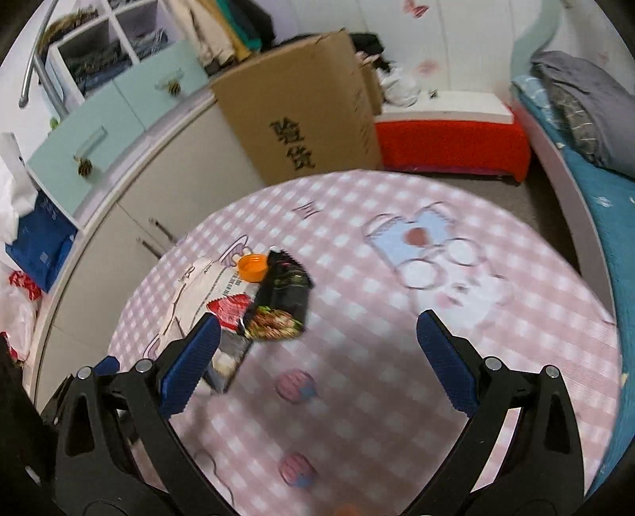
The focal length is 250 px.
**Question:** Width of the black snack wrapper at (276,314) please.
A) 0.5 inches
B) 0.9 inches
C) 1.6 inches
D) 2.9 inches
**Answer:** C

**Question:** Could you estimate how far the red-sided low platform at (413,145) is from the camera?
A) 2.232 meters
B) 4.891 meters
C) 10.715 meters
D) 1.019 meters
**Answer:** D

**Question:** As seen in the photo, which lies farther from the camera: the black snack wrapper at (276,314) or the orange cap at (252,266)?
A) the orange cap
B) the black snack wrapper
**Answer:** A

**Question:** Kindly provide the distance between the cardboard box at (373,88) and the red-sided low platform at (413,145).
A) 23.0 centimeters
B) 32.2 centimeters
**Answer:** B

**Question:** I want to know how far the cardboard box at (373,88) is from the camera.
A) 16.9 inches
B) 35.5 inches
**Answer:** B

